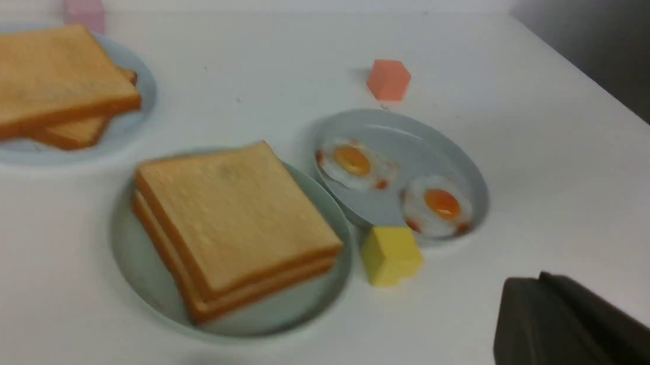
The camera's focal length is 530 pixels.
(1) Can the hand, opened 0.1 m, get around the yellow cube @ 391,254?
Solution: Yes.
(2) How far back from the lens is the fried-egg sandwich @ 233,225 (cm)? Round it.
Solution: Maybe 38 cm.
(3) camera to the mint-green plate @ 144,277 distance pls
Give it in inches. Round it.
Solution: 14 in, roughly.
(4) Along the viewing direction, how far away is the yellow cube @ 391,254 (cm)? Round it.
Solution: Approximately 42 cm.
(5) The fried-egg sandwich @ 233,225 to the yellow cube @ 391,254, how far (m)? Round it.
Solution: 0.13 m or so.
